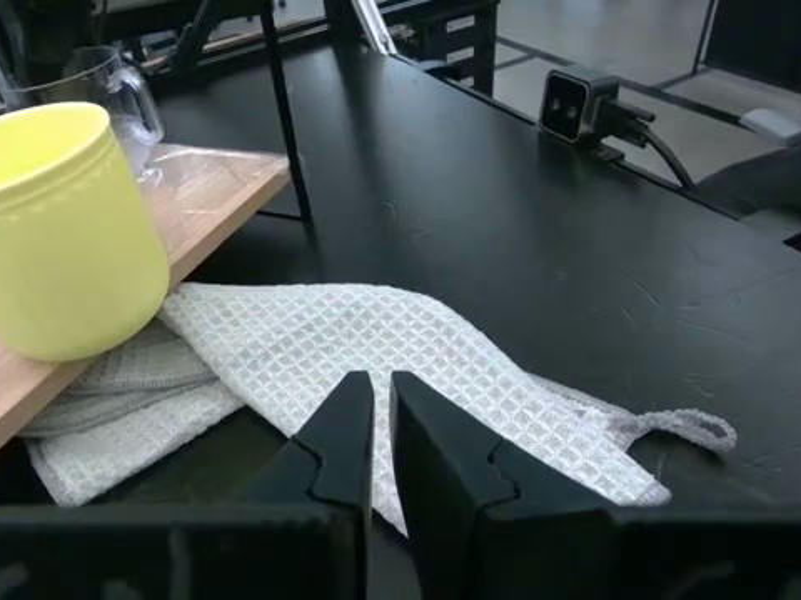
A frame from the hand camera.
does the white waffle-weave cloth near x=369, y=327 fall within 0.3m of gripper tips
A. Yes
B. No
A.
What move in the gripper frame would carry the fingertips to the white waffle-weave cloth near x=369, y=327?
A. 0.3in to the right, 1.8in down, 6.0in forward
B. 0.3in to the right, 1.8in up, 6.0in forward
A.
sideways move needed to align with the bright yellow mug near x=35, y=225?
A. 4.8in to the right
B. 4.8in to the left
B.
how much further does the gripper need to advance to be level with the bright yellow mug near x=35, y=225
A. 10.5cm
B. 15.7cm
A.
